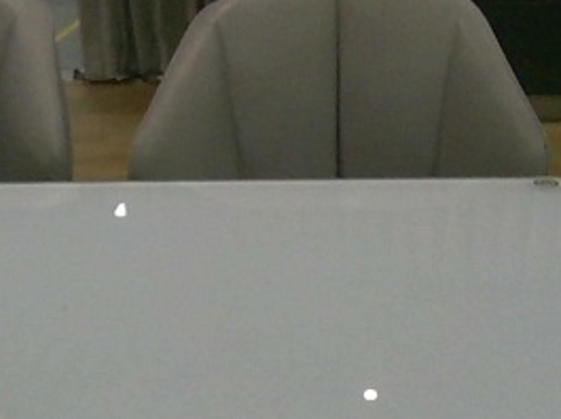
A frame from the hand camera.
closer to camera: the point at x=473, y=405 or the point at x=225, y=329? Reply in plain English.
The point at x=473, y=405 is the nearer one.
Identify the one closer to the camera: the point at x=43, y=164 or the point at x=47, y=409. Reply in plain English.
The point at x=47, y=409, by the look of it.
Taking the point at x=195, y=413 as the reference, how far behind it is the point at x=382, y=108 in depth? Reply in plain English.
Just about 45.4 centimetres.
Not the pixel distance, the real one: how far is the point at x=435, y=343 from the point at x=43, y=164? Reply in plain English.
Straight line: 52.8 centimetres.
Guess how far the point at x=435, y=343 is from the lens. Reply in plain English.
About 61.0 centimetres.
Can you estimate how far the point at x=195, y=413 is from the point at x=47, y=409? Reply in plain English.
Somewhere around 9.8 centimetres.
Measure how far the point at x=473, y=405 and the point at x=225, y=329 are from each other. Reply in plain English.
~19.7 centimetres
